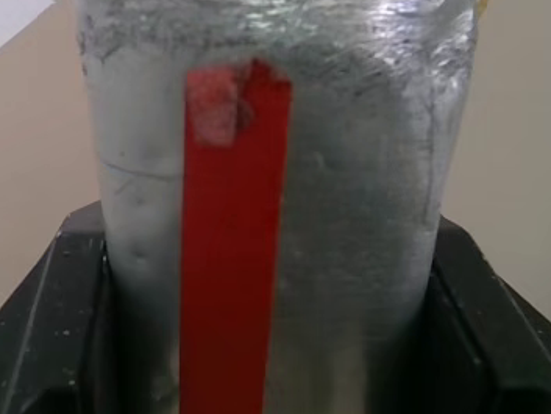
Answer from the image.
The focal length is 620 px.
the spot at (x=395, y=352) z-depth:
7cm
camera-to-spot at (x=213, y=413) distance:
7cm
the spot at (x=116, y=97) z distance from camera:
6cm
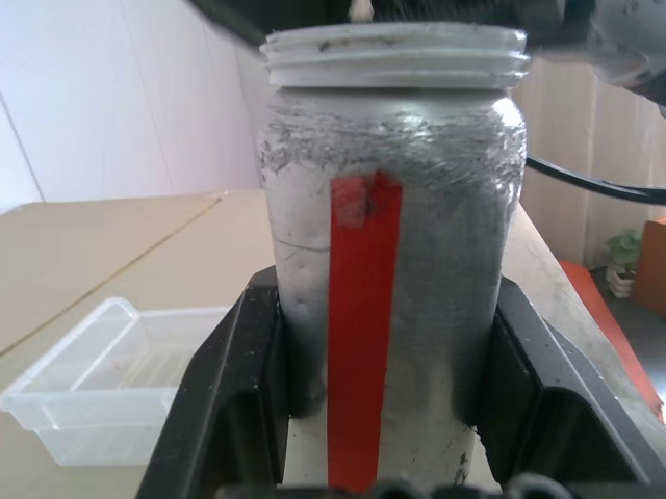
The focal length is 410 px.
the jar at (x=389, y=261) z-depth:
6cm
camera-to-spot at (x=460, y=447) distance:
8cm
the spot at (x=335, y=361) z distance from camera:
6cm
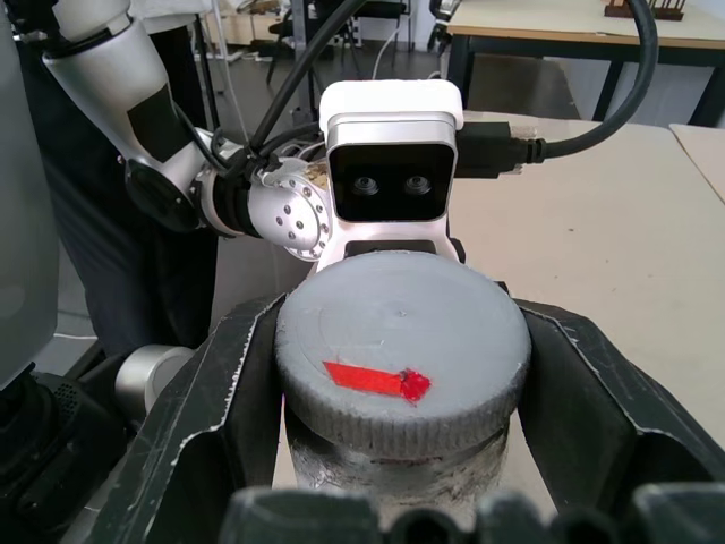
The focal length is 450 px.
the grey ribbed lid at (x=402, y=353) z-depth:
8cm
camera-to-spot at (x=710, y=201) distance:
50cm
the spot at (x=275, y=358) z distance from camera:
8cm
